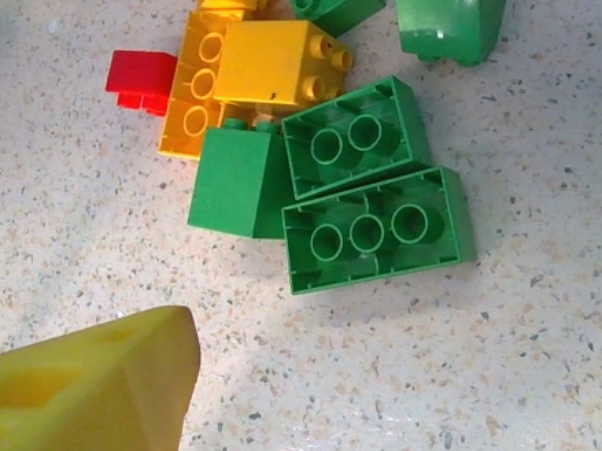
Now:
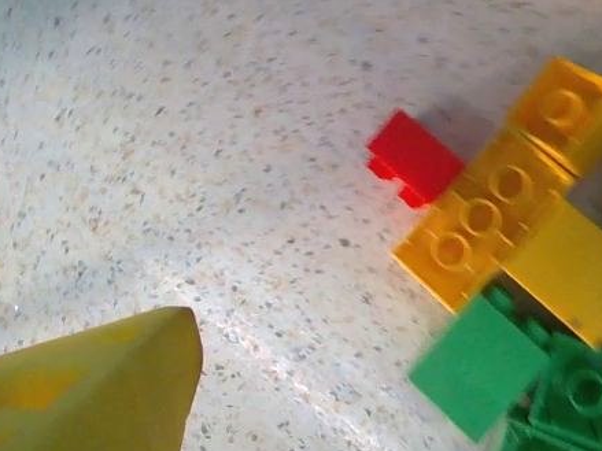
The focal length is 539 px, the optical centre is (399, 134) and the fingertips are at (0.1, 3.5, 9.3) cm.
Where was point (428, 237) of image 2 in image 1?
[178, 123]
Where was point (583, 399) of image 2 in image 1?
[329, 155]
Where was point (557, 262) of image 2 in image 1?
[244, 64]
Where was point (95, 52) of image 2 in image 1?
out of view
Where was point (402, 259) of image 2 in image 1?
[169, 151]
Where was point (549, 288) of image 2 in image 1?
[250, 86]
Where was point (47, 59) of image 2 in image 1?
out of view
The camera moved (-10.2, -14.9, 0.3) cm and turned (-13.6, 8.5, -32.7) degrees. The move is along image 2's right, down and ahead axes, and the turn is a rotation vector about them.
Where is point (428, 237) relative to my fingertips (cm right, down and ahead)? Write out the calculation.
Match in image 1: (178, 123)
Lens distortion: small
With the camera's turn undone = (178, 123) rotated by (13.6, -8.5, 32.7) degrees = (151, -168)
Shift in y = -168 - 237 = -405 px
Pixels from centre = -168 - 134 = -302 px
Depth = (focal length * move down - pixels from centre * move ahead) / shift = (539 * (-14.9) - (-302) * 0.3) / (-405) = (-8031.1 - (-90.6)) / (-405) = -7940.5 / (-405) = 19.6 cm
Right of the camera = (x - centre x) * depth / focal length = (428 - 399) * 19.6 / 539 = 1.1 cm
Down from the camera = (y - centre y) * depth / focal length = (237 - 134) * 19.6 / 539 = 3.7 cm
From the fingertips = (right, down, depth) - fingertips = (1.1, 3.7, 19.6) - (0.1, 3.5, 9.3) = (1.0, 0.2, 10.3) cm
If I closed now, would that point be between the fingertips? no
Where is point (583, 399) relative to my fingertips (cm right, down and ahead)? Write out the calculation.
Match in image 1: (329, 155)
Lens distortion: small
With the camera's turn undone = (329, 155) rotated by (13.6, -8.5, 32.7) degrees = (283, -36)
Shift in y = -36 - 399 = -435 px
Pixels from centre = -36 - 134 = -170 px
Depth = (focal length * move down - pixels from centre * move ahead) / shift = (539 * (-14.9) - (-170) * 0.3) / (-435) = (-8031.1 - (-51)) / (-435) = -7980.1 / (-435) = 18.3 cm
Right of the camera = (x - centre x) * depth / focal length = (583 - 399) * 18.3 / 539 = 6.2 cm
Down from the camera = (y - centre y) * depth / focal length = (399 - 134) * 18.3 / 539 = 9.0 cm
From the fingertips = (right, down, depth) - fingertips = (6.2, 9.0, 18.3) - (0.1, 3.5, 9.3) = (6.1, 5.5, 9.0) cm
If I closed now, would that point be between the fingertips? no
